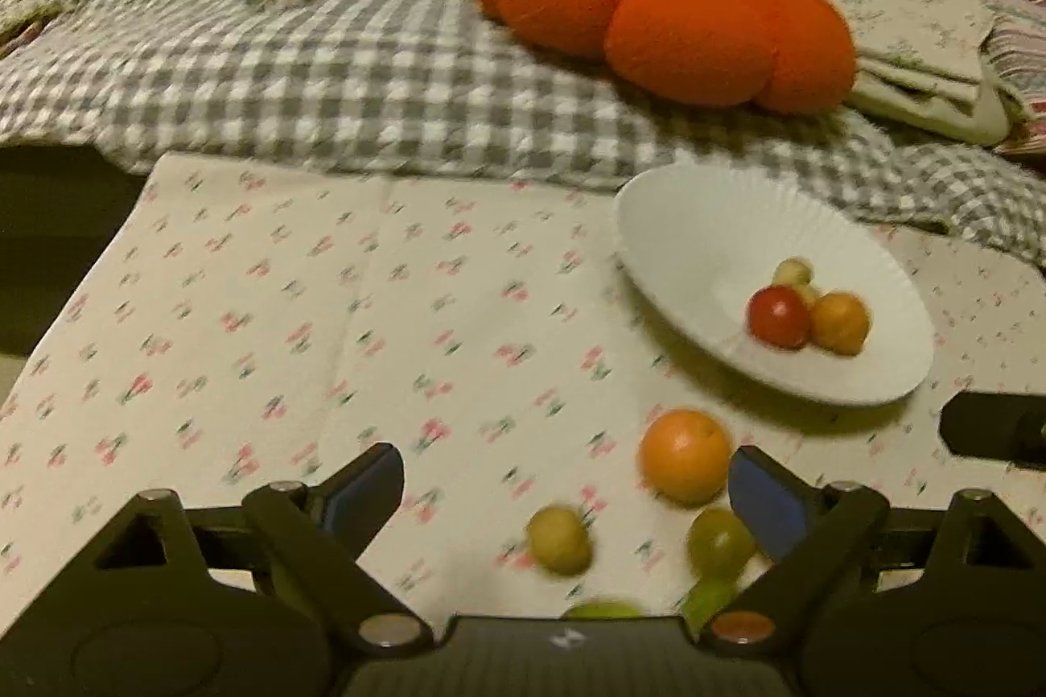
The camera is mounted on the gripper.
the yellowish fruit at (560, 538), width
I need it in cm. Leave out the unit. 2.4
